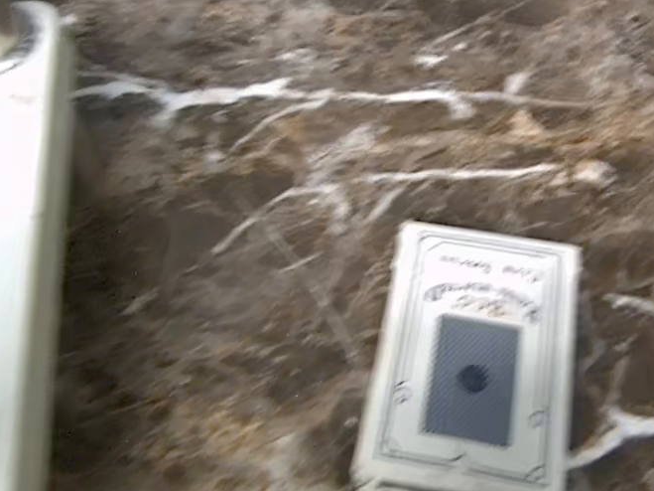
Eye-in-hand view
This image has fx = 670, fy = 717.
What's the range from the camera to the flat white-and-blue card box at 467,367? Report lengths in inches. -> 9
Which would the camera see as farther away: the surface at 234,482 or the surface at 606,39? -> surface at 606,39
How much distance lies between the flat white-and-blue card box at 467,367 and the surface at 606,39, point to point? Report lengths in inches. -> 7
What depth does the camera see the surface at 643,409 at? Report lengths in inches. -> 9
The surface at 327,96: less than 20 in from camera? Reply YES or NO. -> YES
